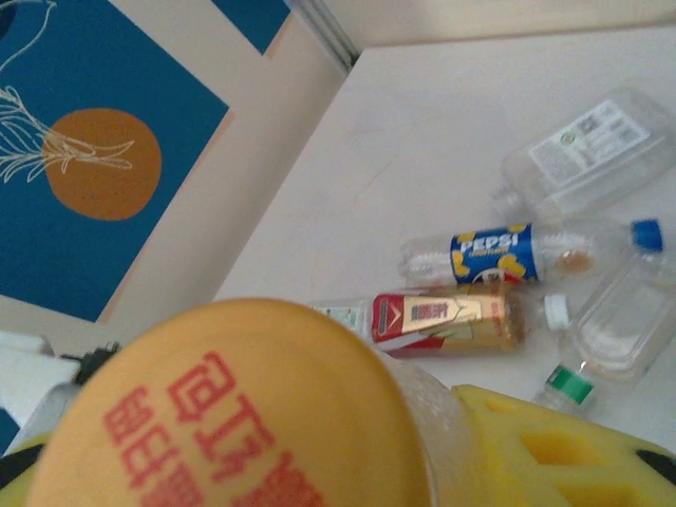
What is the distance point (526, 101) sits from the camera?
51.3 cm

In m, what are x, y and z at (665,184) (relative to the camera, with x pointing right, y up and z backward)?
(0.308, 0.065, -0.384)

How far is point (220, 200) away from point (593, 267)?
576 mm

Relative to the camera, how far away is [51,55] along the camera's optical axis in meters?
0.520

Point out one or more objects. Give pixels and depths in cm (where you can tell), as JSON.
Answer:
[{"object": "red-label bottle", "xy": [444, 317], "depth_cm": 38.6}, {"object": "flattened clear bottle", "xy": [592, 153]}, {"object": "blue-label Pepsi bottle", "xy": [508, 254], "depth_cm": 38.4}]

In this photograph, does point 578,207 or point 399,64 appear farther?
point 399,64

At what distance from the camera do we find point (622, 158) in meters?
0.365

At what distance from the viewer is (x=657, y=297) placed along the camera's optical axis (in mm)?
339

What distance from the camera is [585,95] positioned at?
18.49 inches

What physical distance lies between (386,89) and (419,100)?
85mm

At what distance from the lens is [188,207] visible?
697mm

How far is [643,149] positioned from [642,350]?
175 mm

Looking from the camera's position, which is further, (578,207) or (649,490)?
(578,207)

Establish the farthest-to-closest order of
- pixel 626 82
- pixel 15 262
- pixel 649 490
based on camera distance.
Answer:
pixel 15 262 > pixel 626 82 > pixel 649 490

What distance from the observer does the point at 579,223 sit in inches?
14.32

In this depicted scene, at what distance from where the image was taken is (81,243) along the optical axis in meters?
0.601

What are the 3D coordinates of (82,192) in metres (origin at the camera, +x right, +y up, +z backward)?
(-0.359, 0.086, -0.584)

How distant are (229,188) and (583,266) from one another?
566 millimetres
